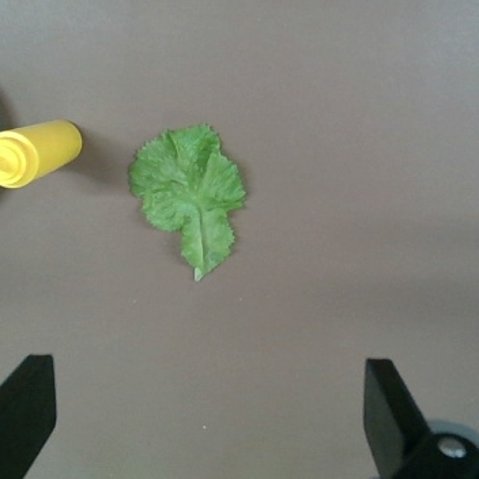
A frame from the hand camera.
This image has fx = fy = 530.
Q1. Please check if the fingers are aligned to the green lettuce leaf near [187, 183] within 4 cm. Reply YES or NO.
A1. NO.

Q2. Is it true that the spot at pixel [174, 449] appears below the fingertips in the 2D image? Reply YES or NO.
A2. YES.

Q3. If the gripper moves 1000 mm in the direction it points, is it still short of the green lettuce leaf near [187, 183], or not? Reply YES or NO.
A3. NO.

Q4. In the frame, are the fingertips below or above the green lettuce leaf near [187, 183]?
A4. Below.

